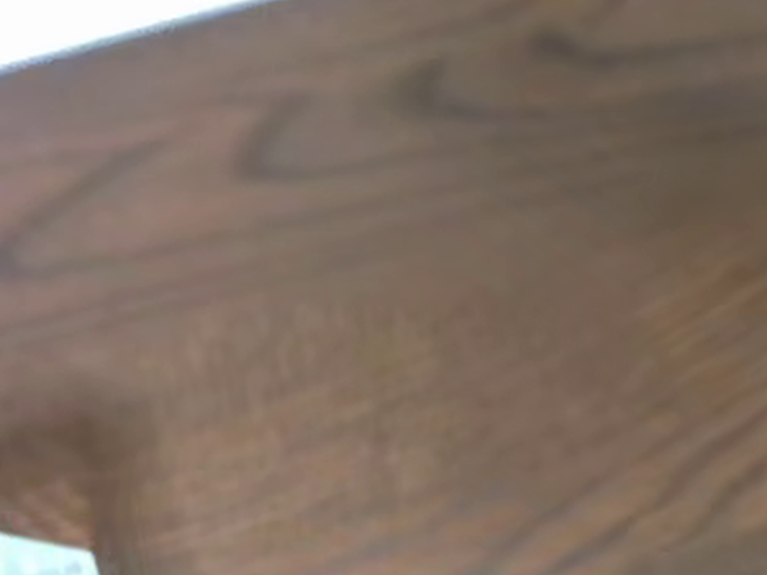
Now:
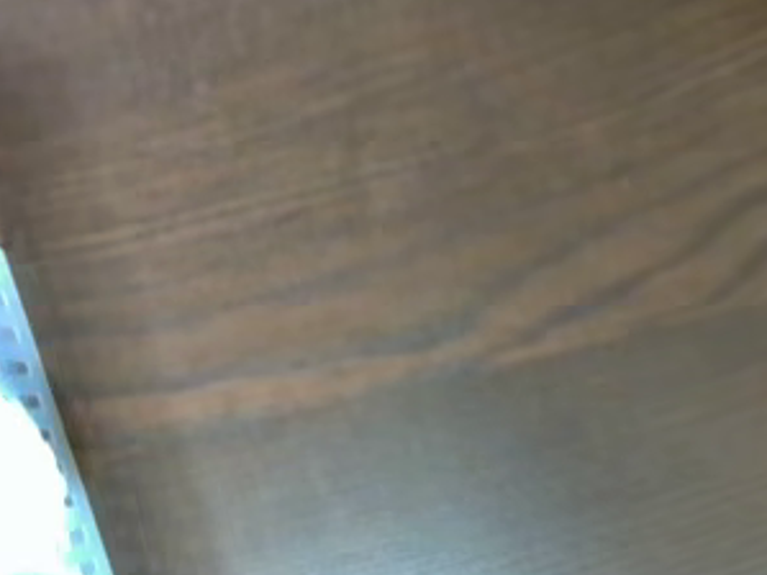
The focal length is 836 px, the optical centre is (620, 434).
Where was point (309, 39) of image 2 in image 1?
[343, 362]
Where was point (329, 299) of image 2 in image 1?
[364, 568]
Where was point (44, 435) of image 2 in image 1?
out of view
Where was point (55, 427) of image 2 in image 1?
out of view
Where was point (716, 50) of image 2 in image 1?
[670, 334]
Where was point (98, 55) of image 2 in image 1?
[177, 390]
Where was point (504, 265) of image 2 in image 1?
[510, 525]
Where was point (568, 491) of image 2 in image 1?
out of view
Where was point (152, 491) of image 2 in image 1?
out of view
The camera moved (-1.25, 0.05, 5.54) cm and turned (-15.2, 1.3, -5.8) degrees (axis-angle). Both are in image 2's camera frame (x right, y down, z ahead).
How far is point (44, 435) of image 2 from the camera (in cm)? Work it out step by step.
Same point in image 1: out of view, so can't triangulate
Depth by eye ~ 32.0 cm
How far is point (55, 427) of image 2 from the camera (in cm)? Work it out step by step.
Same point in image 1: out of view, so can't triangulate
Depth by eye ~ 32.9 cm
